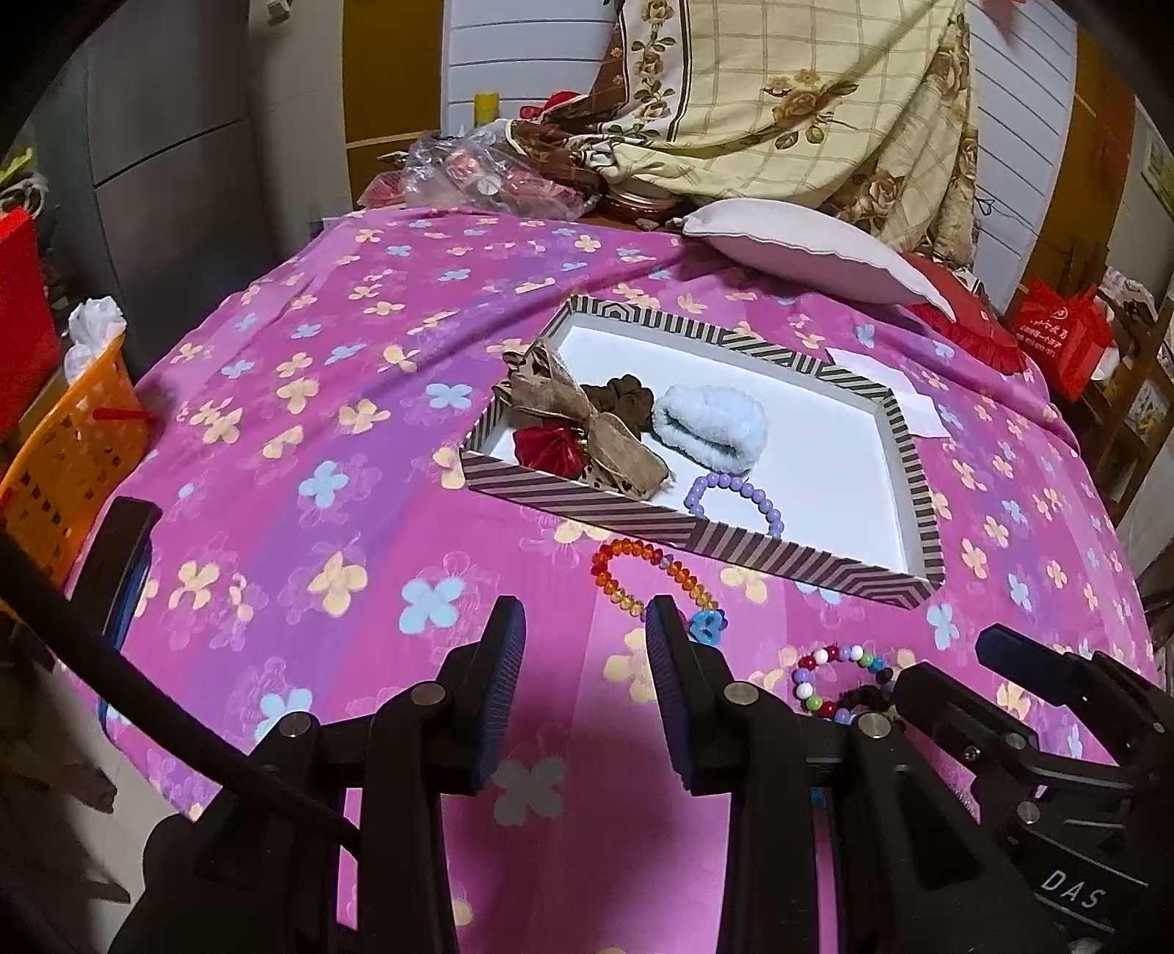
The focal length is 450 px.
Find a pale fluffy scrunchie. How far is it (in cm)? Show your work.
Position in the image: (715, 425)
Edge pixels: (663, 394), (762, 451)
Size in pixels = √((762 − 663)² + (451 − 394)²) = 114 px
Physical size ≈ 8.1 cm
Depth = focal length × physical size ÷ size in pixels = 450 × 8.1 ÷ 114 = 32.0 cm
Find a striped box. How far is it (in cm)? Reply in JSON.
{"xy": [544, 492], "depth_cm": 26.9}
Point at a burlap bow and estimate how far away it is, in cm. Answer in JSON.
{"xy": [540, 385], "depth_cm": 27.8}
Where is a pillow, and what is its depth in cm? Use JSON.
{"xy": [784, 240], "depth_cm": 46.2}
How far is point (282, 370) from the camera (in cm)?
37.0
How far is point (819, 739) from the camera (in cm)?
6.8
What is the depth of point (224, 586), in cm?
22.3
